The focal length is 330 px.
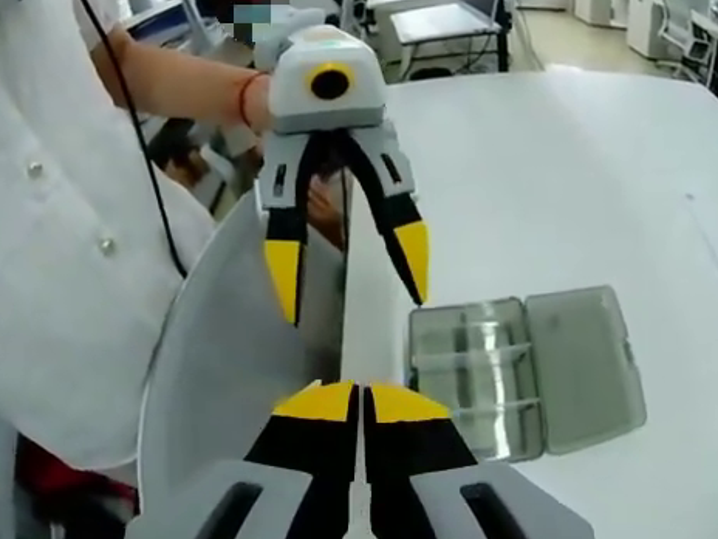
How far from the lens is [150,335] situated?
0.765 ft

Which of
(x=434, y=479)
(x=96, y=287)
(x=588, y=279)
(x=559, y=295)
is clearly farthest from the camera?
(x=588, y=279)

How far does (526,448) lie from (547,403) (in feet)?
0.161

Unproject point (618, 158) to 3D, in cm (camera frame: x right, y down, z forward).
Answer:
(45.2, -17.9, 41.2)

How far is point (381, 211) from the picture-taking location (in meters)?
0.200

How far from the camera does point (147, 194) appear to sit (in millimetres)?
241

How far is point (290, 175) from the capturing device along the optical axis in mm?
194

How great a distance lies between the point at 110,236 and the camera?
20.0 centimetres

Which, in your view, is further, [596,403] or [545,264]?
[545,264]

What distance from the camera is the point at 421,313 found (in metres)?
0.317

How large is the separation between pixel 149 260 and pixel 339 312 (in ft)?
0.783

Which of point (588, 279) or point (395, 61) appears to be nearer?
point (588, 279)

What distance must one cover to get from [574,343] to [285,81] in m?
0.335

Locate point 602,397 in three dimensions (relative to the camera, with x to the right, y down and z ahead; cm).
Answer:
(23.1, 13.0, 23.3)

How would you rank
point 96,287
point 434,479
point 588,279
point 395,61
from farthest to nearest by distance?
point 395,61 > point 588,279 > point 96,287 > point 434,479

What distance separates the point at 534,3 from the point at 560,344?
5160mm

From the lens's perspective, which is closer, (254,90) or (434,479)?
(434,479)

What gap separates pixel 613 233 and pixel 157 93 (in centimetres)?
59.6

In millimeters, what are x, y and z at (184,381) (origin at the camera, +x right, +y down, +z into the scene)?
(-152, 102, 249)

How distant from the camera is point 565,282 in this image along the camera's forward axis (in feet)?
1.096

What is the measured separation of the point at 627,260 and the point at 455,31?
25.46 inches

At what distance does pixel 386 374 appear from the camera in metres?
0.334

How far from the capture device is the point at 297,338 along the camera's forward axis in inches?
13.95
